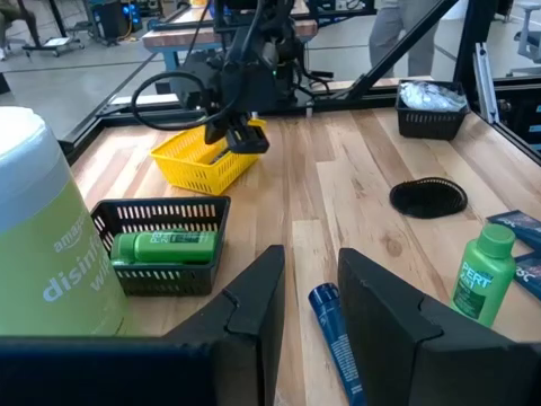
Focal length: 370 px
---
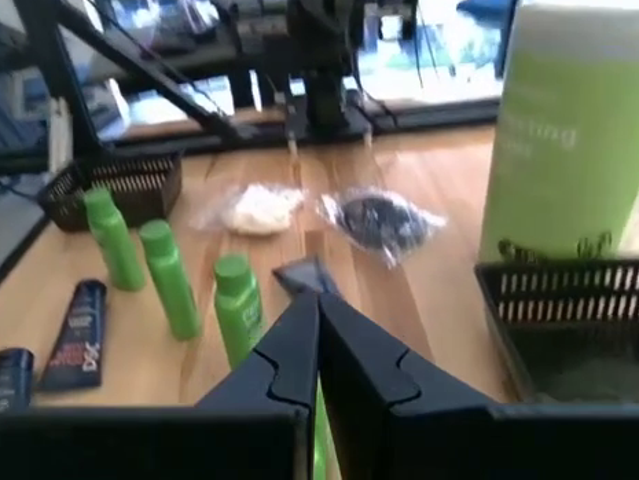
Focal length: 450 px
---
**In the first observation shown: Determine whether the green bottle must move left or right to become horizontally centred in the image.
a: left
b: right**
a

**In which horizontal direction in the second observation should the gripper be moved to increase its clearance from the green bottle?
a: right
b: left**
a

